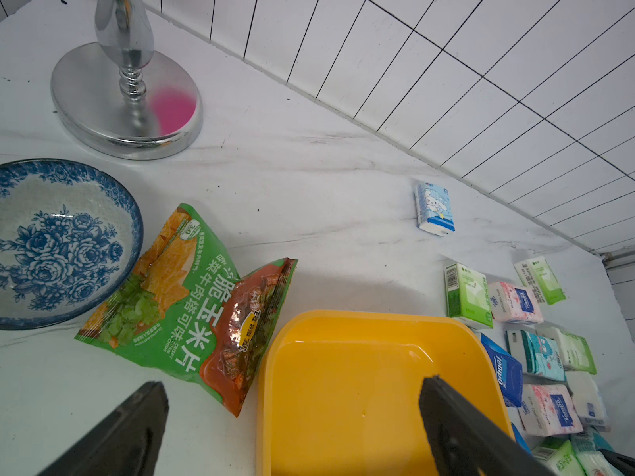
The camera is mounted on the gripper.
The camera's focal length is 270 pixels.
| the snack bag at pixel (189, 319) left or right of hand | Left. |
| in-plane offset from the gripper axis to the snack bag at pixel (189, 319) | 73 millimetres left; 54 millimetres down. |
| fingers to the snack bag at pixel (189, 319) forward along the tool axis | 92 millimetres. |
